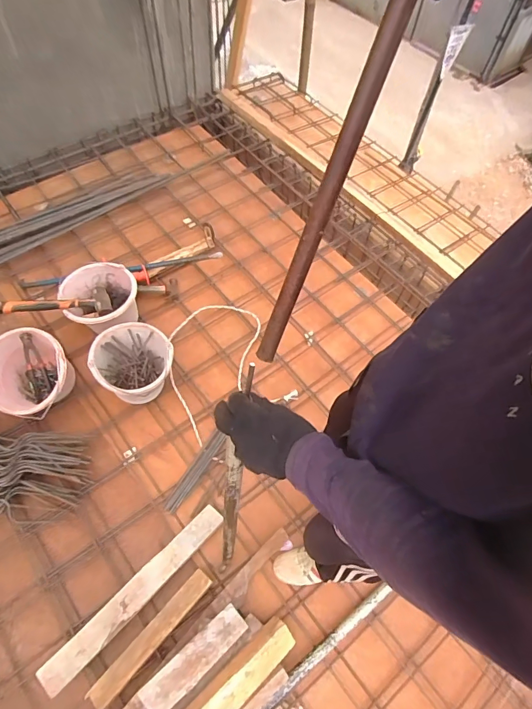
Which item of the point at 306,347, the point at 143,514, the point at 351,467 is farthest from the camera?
the point at 306,347

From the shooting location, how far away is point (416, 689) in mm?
973

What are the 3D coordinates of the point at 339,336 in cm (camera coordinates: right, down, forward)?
(28.4, -6.3, 151.1)

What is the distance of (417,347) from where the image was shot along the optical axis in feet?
1.24

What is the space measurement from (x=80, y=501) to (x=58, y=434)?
0.21 meters

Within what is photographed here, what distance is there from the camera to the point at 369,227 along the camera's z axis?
1.80 m

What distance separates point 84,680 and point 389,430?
1.06 meters

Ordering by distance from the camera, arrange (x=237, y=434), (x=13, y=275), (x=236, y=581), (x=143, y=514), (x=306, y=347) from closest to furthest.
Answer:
(x=237, y=434) < (x=236, y=581) < (x=143, y=514) < (x=306, y=347) < (x=13, y=275)

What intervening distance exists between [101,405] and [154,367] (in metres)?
0.23

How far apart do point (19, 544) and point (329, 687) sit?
92.4 cm

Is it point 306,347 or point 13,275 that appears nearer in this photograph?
point 306,347

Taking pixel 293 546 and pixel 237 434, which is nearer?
pixel 237 434

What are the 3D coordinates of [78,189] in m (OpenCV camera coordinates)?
(-0.837, -0.734, 1.895)

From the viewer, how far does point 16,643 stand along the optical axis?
1.02 m

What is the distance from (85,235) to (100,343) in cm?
70.0

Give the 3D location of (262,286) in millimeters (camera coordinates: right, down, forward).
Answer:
(-11, -275, 1673)

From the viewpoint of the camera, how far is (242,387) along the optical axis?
4.486 feet

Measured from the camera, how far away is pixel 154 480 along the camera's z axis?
1226 millimetres

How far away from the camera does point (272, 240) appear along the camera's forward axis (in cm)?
181.1

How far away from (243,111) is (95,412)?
186.9 centimetres

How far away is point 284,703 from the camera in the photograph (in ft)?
3.09

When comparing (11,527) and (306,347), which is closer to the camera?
(11,527)

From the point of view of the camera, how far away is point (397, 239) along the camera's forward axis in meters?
1.76
